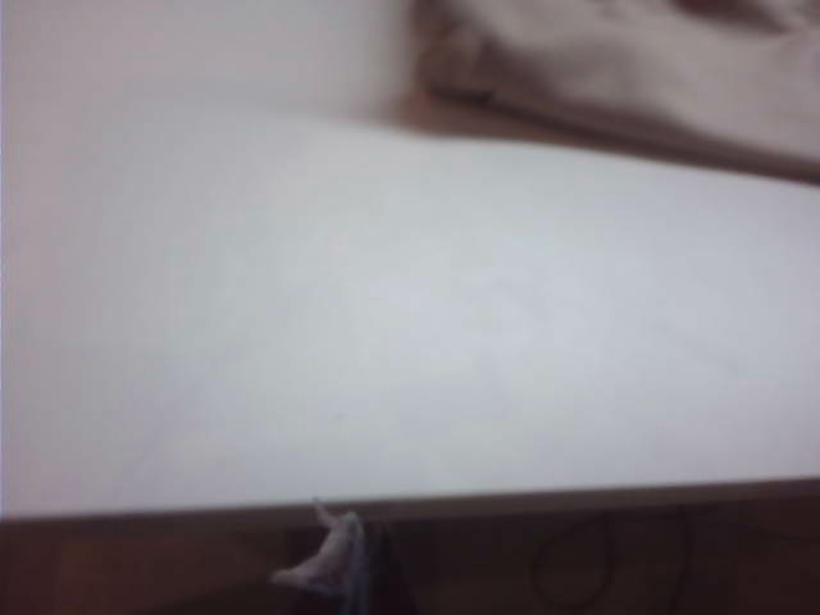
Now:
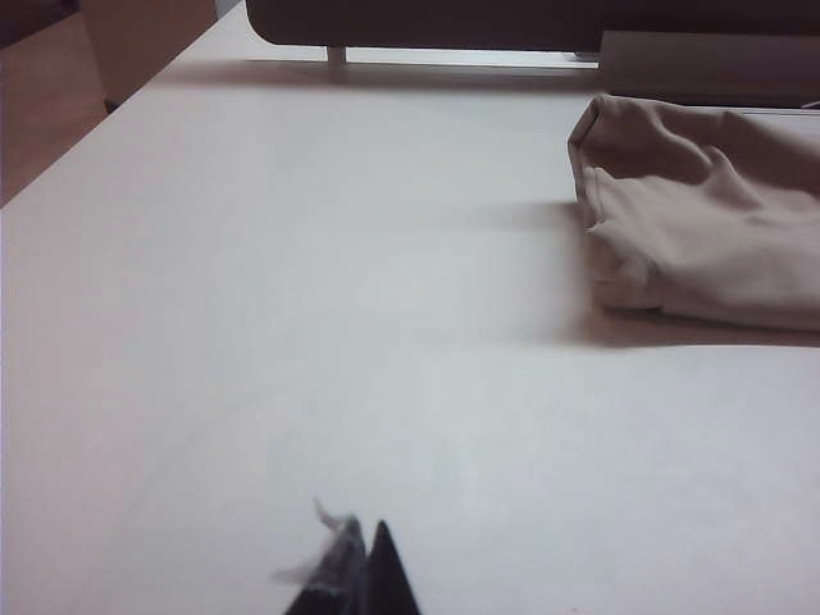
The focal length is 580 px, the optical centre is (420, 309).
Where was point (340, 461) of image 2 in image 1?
[54, 244]
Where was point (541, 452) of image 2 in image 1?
[326, 249]
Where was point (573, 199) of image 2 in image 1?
out of view
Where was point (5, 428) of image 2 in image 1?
out of view
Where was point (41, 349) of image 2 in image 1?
out of view
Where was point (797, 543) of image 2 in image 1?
[574, 353]
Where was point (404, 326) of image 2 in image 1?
[170, 76]
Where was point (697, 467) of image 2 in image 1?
[493, 273]
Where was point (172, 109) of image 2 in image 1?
out of view
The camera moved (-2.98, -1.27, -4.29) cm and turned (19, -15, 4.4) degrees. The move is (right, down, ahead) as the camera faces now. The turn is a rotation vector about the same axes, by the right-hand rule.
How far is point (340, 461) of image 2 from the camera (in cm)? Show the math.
In image 1: (54, 244)
Lens distortion: small
Corrected for the turn = (54, 244) rotated by (-19, 15, -4.4) degrees = (238, 456)
Disparity in x = 238 - 340 = -102 px
Pixels from centre = 238 - 420 = -182 px
Depth = (focal length * move right - pixels from centre * move ahead) / disparity = (580 * (-2.98) - (-182) * (-4.29)) / (-102) = (-1728.4 - 780.78) / (-102) = -2509.18 / (-102) = 24.6 cm
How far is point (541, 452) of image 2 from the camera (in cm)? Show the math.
In image 1: (326, 249)
Lens distortion: small
Corrected for the turn = (326, 249) rotated by (-19, 15, -4.4) degrees = (483, 446)
Disparity in x = 483 - 541 = -58 px
Pixels from centre = 483 - 420 = 63 px
Depth = (focal length * move right - pixels from centre * move ahead) / disparity = (580 * (-2.98) - 63 * (-4.29)) / (-58) = (-1728.4 - (-270.27)) / (-58) = -1458.13 / (-58) = 25.1 cm
